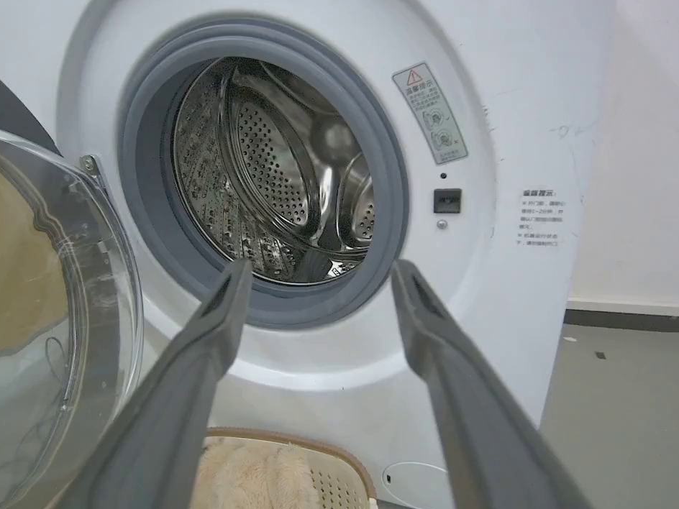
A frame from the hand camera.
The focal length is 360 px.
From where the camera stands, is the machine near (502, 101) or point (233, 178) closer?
the machine near (502, 101)

